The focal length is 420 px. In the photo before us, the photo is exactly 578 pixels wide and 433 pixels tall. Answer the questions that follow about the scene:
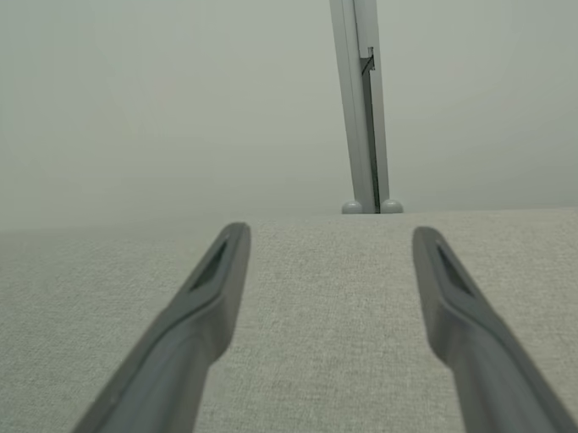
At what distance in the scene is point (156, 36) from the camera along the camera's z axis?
700 mm

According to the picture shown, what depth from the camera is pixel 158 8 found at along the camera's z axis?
2.217 feet

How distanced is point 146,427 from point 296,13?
2.144 feet

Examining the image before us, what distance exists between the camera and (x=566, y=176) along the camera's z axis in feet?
1.981

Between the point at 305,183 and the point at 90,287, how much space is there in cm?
43.0

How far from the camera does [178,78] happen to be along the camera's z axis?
0.722 metres

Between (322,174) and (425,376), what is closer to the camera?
(425,376)

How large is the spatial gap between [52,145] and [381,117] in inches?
25.70

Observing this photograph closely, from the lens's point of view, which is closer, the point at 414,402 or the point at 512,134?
the point at 414,402

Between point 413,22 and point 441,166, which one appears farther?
point 441,166

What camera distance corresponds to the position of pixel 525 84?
564 millimetres

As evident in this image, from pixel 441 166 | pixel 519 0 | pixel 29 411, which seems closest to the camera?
pixel 29 411

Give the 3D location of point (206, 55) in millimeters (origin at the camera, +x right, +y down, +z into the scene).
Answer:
(-133, -264, 689)

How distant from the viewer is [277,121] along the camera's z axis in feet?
2.321

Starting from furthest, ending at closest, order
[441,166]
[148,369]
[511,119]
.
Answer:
[441,166] > [511,119] > [148,369]

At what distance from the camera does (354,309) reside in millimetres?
293

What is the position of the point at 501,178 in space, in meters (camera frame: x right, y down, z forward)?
(0.347, -0.064, 0.639)

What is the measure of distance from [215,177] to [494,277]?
23.25 inches

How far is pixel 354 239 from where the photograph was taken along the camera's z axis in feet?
1.267

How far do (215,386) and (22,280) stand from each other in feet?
0.929

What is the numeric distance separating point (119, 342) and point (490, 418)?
299 millimetres

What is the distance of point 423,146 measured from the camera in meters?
0.655

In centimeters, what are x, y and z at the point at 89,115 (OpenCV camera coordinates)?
(-36.9, -18.9, 80.9)
